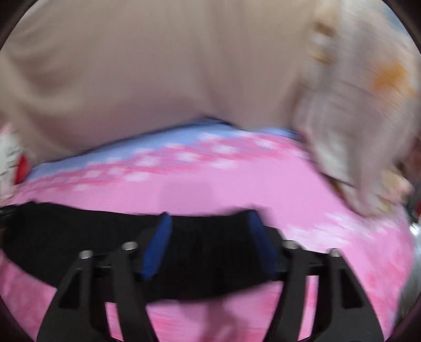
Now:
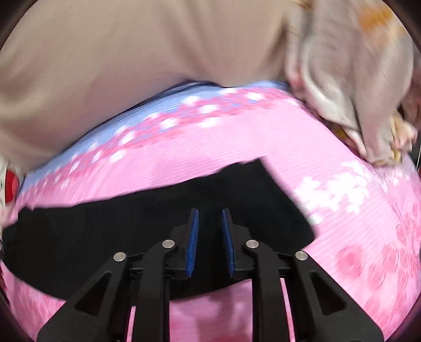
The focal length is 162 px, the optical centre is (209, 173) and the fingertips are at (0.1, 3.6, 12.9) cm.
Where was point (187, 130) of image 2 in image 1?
[201, 167]
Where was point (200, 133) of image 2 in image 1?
[212, 171]
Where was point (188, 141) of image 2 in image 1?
[200, 177]
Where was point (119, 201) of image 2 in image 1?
[133, 217]
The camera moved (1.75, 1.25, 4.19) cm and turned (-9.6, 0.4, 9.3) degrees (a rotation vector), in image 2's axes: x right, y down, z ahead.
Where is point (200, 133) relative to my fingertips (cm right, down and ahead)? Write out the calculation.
Same point in image 1: (212, 171)
Lens distortion: too large to triangulate
Depth ≈ 26.6 cm
Right of the camera ≈ -1.5 cm
Down from the camera ≈ -6.8 cm
Offset = (right, down, depth) - fingertips = (-1.5, -6.8, 26.6) - (0.1, 3.6, 12.9) = (-1.6, -10.4, 13.7) cm
Between the fingers? no
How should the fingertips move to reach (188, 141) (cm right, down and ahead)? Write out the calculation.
Same point in image 1: (200, 177)
Lens distortion: too large to triangulate
Depth ≈ 25.8 cm
Right of the camera = (x - centre x) * depth / focal length = (188 - 209) * 25.8 / 162 = -3.3 cm
Down from the camera = (y - centre y) * depth / focal length = (141 - 173) * 25.8 / 162 = -5.1 cm
Offset = (right, down, depth) - fingertips = (-3.3, -5.1, 25.8) - (0.1, 3.6, 12.9) = (-3.4, -8.7, 12.9) cm
Between the fingers? no
